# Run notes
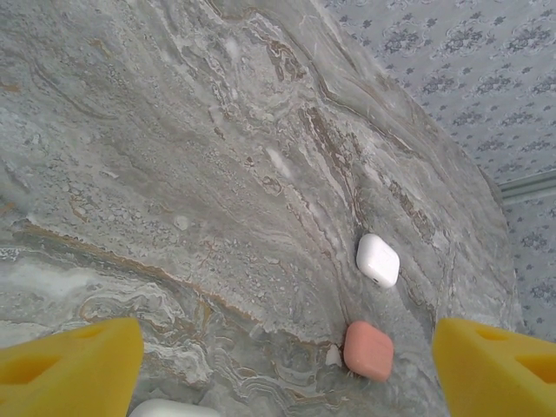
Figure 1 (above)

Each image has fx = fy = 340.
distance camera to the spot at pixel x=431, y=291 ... 450 mm.
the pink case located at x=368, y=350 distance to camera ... 302 mm.
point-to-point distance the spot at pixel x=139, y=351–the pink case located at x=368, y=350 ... 261 mm.
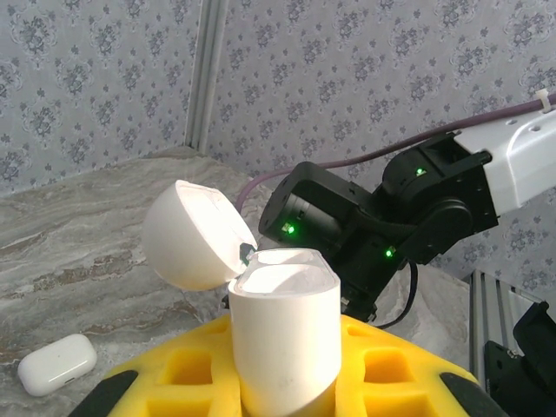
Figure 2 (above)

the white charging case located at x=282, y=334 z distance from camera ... 56 mm.
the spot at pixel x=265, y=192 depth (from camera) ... 745 mm.
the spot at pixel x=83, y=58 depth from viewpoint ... 561 mm.
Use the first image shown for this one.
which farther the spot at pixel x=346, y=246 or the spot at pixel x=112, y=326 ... The spot at pixel x=346, y=246.
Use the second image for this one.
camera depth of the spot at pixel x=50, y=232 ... 479 mm.
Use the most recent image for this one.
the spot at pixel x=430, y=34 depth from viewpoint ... 589 mm.
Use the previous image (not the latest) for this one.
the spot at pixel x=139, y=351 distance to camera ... 87 mm.
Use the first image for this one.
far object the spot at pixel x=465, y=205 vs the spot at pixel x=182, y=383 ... The spot at pixel x=465, y=205.
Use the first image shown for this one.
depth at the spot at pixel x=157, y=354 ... 202 mm.
